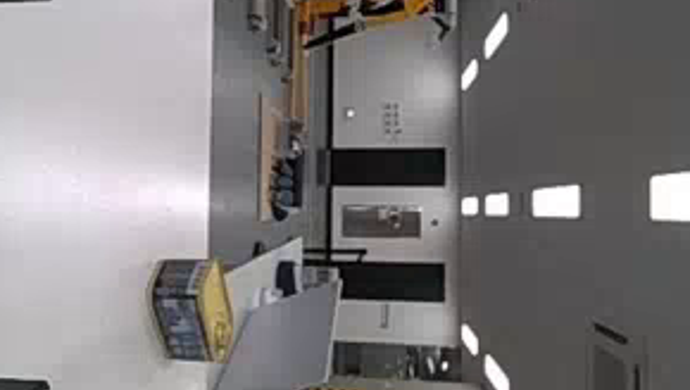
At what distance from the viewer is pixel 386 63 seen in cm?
883.3

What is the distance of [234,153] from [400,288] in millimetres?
5430

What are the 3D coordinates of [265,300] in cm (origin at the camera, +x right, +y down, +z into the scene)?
(-21.3, 28.0, 135.0)

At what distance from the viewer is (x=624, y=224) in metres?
3.774

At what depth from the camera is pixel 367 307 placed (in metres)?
8.669

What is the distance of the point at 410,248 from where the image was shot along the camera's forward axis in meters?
8.645

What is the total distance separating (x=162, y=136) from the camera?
1.472 ft

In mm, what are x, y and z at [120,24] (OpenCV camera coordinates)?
(-167, -126, 366)

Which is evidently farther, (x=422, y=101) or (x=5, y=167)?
(x=422, y=101)

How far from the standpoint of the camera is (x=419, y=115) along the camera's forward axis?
28.698 feet

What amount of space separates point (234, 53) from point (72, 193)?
371.3cm

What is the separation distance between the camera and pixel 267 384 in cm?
90.3

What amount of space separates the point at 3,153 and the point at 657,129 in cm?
383.0

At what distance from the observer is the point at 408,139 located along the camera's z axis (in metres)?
8.745

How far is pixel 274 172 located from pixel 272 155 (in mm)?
196

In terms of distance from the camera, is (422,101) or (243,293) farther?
(422,101)

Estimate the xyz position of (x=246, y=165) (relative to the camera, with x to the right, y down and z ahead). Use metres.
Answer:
(-0.813, -0.244, 4.163)

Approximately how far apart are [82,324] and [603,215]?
4.299m

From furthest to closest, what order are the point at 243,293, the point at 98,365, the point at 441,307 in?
the point at 441,307
the point at 243,293
the point at 98,365

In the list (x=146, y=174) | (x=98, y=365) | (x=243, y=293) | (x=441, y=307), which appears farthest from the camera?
(x=441, y=307)

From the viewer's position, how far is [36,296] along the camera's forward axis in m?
0.271

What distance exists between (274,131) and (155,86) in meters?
4.402

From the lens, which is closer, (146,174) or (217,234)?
(146,174)
